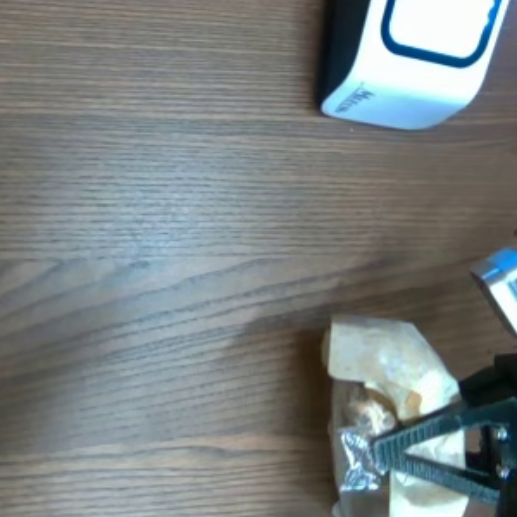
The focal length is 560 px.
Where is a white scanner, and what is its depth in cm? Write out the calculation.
Position in the image: (409, 35)
Edge pixels: (326, 59), (490, 59)
Size in the image = 490 - 326 = 164 px
True size ~ 9.8 cm
Distance = focal length * true size / size in the image = 560 * 9.8 / 164 = 33.5 cm
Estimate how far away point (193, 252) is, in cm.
37.0
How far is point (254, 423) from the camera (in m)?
0.387
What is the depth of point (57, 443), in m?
0.356
